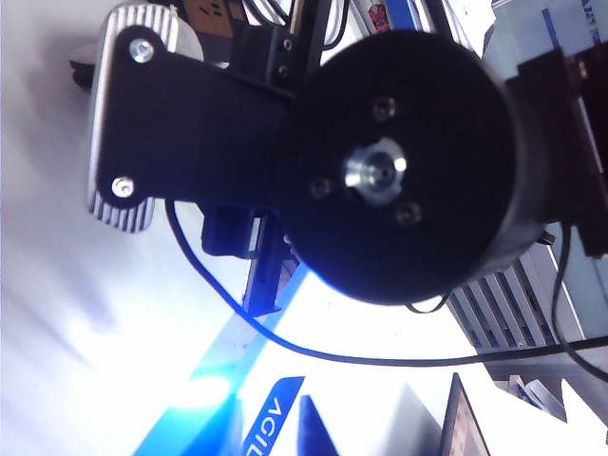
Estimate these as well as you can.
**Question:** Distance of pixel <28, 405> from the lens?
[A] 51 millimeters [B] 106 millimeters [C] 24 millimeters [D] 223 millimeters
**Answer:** [D] 223 millimeters

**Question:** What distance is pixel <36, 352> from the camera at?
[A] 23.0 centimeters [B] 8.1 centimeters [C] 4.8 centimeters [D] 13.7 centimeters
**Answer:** [A] 23.0 centimeters

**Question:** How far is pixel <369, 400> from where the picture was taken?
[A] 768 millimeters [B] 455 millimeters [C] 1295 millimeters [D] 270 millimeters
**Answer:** [B] 455 millimeters

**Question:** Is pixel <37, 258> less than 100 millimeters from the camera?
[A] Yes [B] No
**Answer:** [B] No

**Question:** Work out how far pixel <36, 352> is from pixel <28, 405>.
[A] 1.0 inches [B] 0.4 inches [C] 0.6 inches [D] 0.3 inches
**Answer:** [A] 1.0 inches

